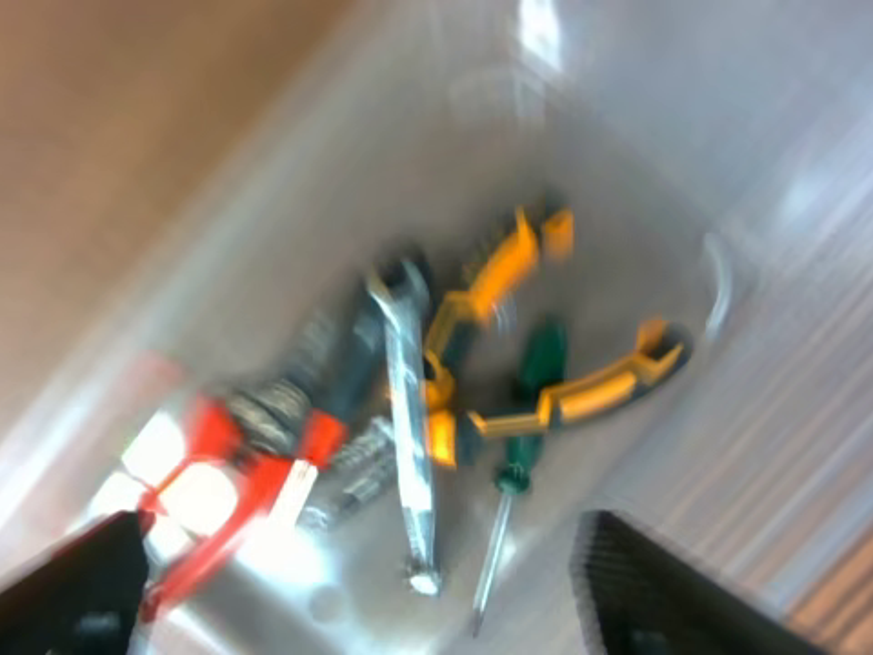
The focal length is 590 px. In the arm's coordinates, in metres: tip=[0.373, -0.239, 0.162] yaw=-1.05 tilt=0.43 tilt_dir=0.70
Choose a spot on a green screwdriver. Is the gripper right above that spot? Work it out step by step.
Green screwdriver: at (546, 352)
Where the gripper would land: (399, 399)
Offset right in the image ~ 0.061 m
Offset up in the image ~ 0.019 m
Image right, in the arm's axes = (cos(yaw), sin(yaw)) = (cos(-1.05), sin(-1.05)) = (0.498, -0.867)
Image up, in the arm's axes = (-sin(yaw), cos(yaw)) = (0.867, 0.498)
Move = offset right * image right + offset up * image up = 0.061 * (0.498, -0.867) + 0.019 * (0.867, 0.498) = (0.047, -0.043) m
Target = tip + move = (0.373, -0.239) + (0.047, -0.043) = (0.420, -0.282) m
Length of the move = sqrt(0.047**2 + (-0.043)**2) = 0.064 m
Lined up (within 0.02 m)? 0.064 >= 0.02, so no
